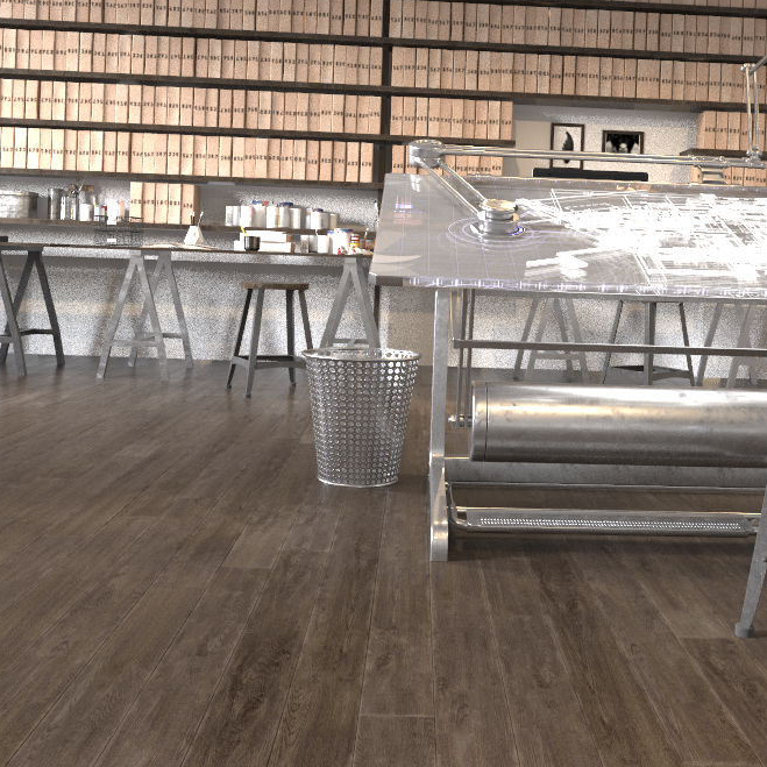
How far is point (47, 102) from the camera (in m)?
5.747
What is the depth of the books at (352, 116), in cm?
589.1
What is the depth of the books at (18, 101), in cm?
577.0
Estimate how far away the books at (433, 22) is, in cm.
591.5
